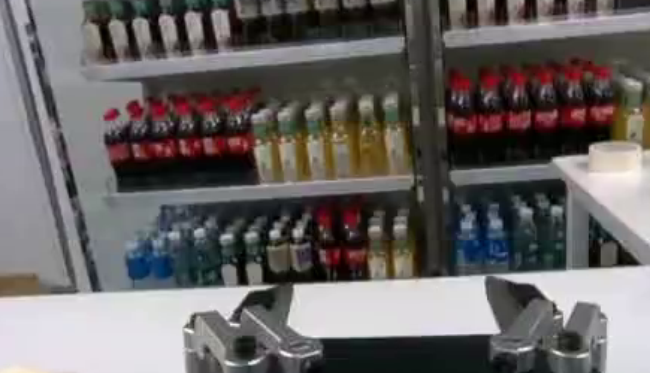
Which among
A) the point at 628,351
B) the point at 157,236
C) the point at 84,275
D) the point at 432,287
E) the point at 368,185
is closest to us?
the point at 628,351

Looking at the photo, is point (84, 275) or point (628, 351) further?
point (84, 275)

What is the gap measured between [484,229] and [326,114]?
0.54 m

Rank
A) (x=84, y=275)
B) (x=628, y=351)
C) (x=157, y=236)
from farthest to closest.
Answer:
(x=84, y=275) → (x=157, y=236) → (x=628, y=351)

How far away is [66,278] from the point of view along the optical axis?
2.33 metres

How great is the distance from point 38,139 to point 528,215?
197.0 cm

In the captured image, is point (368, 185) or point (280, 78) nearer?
point (368, 185)

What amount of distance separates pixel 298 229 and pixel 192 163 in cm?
35.2

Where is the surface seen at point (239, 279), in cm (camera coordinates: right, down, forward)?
(-24.4, 27.3, 148.2)

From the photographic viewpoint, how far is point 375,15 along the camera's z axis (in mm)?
1302

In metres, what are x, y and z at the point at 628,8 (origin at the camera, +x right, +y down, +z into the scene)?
(0.774, -0.456, 1.181)

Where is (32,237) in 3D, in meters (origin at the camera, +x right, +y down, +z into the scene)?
(-1.283, 0.228, 2.324)

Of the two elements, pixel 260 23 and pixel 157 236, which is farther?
pixel 157 236

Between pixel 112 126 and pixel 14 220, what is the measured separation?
1.19 meters

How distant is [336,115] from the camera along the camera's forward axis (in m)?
1.34

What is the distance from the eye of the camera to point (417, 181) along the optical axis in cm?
126.2

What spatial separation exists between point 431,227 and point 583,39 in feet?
2.48

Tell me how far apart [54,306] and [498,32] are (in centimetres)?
108.4

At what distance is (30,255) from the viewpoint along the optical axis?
235.1 centimetres

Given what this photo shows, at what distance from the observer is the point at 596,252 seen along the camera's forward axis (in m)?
1.26

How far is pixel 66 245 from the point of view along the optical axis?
2287 millimetres

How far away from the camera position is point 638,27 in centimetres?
115.3

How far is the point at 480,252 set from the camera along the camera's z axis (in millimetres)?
1298
